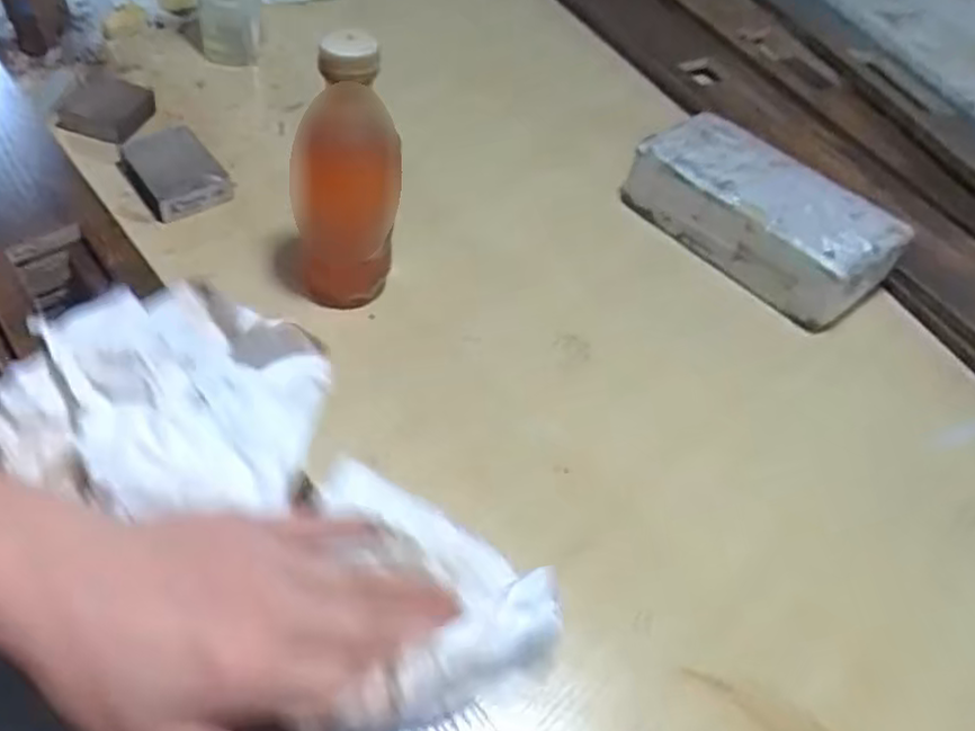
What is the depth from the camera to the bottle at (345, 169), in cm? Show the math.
Edges: (345, 29), (345, 308)
Actual span parallel to the image plane: about 20.1 cm
Apparent span = 308 - 29 = 279 px
Focal length: about 780 px
Depth = focal length * actual span / apparent span = 780 * 20.1 / 279 = 56.2 cm
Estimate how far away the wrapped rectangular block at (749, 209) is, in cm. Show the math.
Edges: (639, 144), (876, 288)
Actual span parallel to the image plane: about 23.4 cm
Apparent span = sqrt((876 - 639)^2 + (288 - 144)^2) = 277 px
Depth = focal length * actual span / apparent span = 780 * 23.4 / 277 = 65.9 cm
